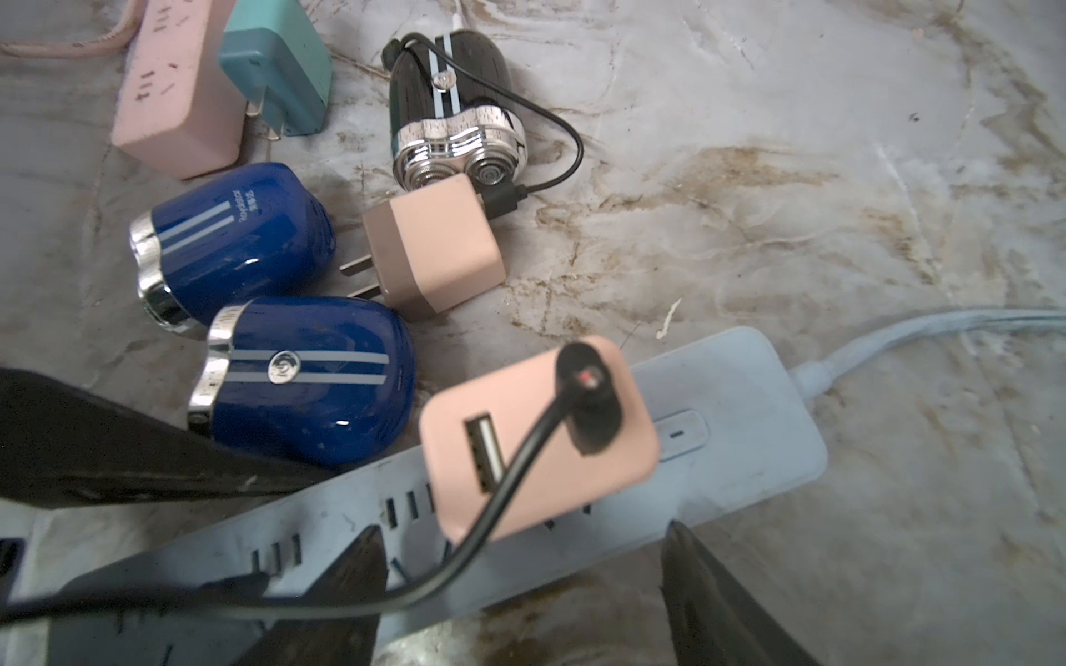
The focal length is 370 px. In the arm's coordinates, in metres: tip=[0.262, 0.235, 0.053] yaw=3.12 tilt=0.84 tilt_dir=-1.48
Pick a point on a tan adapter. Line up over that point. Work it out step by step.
Tan adapter: pixel (435, 257)
Spot straight below the gripper: (529, 540)
Gap right in the image ≈ -0.035 m
Gap up in the image ≈ 0.083 m
Image right, in the arm's axes = (cos(yaw), sin(yaw)) = (cos(3.12), sin(3.12)) = (-1.000, 0.022)
Image up, in the arm's axes = (-sin(yaw), cos(yaw)) = (-0.022, -1.000)
Move = gap right × image right + gap up × image up = -0.035 × (-1.000, 0.022) + 0.083 × (-0.022, -1.000) = (0.033, -0.084) m
Goal = tip + move = (0.262, 0.235) + (0.033, -0.084) = (0.295, 0.151) m
Distance to move = √(0.033² + (-0.084)²) = 0.090 m
Lined up already (within 0.02 m)? 0.090 ≥ 0.02, so no
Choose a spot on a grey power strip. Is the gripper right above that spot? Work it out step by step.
Grey power strip: pixel (738, 431)
Spot straight below the gripper: (529, 540)
Gap right in the image ≈ 0.058 m
Gap up in the image ≈ 0.026 m
Image right, in the arm's axes = (cos(yaw), sin(yaw)) = (cos(3.12), sin(3.12)) = (-1.000, 0.022)
Image up, in the arm's axes = (-sin(yaw), cos(yaw)) = (-0.022, -1.000)
Move = gap right × image right + gap up × image up = 0.058 × (-1.000, 0.022) + 0.026 × (-0.022, -1.000) = (-0.059, -0.025) m
Goal = tip + move = (0.262, 0.235) + (-0.059, -0.025) = (0.203, 0.210) m
Distance to move = √((-0.059)² + (-0.025)²) = 0.064 m
Lined up (within 0.02 m)? 0.064 ≥ 0.02, so no
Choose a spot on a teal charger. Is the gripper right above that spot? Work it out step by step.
Teal charger: pixel (275, 61)
Spot straight below the gripper: (529, 540)
Gap right in the image ≈ -0.110 m
Gap up in the image ≈ 0.171 m
Image right, in the arm's axes = (cos(yaw), sin(yaw)) = (cos(3.12), sin(3.12)) = (-1.000, 0.022)
Image up, in the arm's axes = (-sin(yaw), cos(yaw)) = (-0.022, -1.000)
Move = gap right × image right + gap up × image up = -0.110 × (-1.000, 0.022) + 0.171 × (-0.022, -1.000) = (0.106, -0.173) m
Goal = tip + move = (0.262, 0.235) + (0.106, -0.173) = (0.368, 0.062) m
Distance to move = √(0.106² + (-0.173)²) = 0.203 m
Lined up (within 0.02 m)? 0.203 ≥ 0.02, so no
